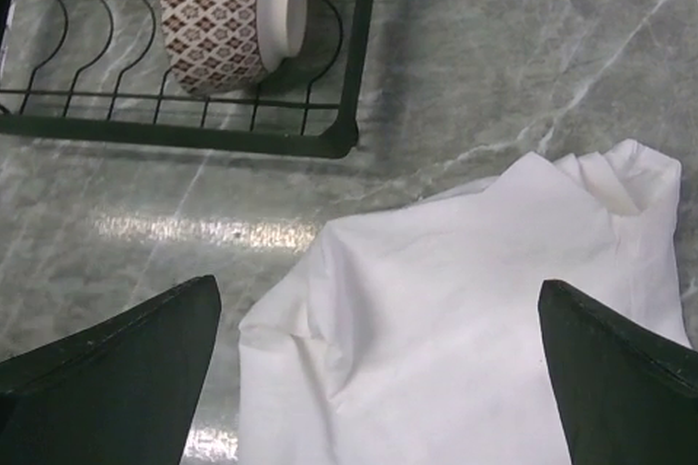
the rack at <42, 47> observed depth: 44.5 cm
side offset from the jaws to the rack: left by 27.5 cm
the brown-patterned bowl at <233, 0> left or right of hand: left
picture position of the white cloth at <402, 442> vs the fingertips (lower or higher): lower
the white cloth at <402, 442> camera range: 35.2 cm
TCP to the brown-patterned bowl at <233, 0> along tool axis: 21.0 cm
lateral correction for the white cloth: right by 0.9 cm
